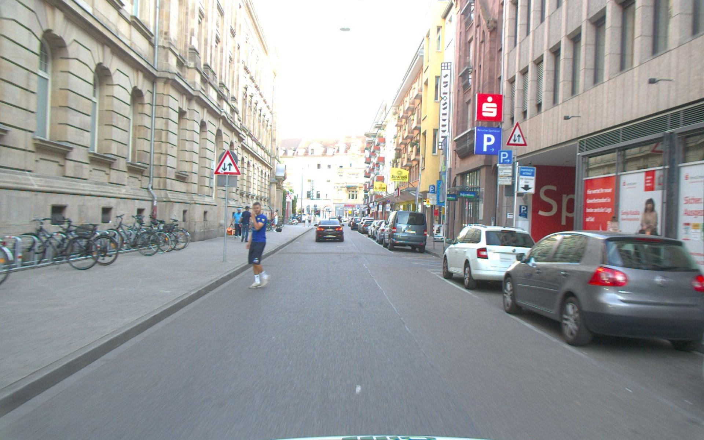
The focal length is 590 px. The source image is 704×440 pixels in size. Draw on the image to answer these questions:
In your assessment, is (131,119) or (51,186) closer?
(51,186)

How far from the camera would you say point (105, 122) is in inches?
779

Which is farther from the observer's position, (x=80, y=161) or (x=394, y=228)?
(x=394, y=228)

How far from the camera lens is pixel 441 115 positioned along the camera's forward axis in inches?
1585

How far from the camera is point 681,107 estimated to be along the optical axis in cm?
1364

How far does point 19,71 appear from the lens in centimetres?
1381

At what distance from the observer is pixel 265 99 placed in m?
61.4

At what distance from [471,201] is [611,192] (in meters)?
16.3

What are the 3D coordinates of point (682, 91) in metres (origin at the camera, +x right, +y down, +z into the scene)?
(7.41, -2.72, 13.50)

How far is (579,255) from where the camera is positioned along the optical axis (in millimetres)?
8105

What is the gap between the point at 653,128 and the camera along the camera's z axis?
1486 cm

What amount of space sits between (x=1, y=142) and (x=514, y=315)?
11459mm

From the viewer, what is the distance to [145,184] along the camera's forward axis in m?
23.5

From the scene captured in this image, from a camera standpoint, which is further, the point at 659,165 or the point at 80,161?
the point at 80,161

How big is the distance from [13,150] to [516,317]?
1170 cm

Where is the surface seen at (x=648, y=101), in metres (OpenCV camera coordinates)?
(7.32, -2.75, 14.89)

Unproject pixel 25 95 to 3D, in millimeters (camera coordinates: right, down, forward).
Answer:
(-7916, -2745, 14097)

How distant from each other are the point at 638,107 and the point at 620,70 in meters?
2.12

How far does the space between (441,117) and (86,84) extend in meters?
26.6

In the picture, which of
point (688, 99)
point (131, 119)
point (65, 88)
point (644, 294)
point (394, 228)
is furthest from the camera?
point (394, 228)

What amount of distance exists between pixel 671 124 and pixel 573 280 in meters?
8.10

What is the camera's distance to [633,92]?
15701 millimetres

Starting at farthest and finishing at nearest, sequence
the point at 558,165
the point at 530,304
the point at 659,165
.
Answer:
the point at 558,165 > the point at 659,165 > the point at 530,304
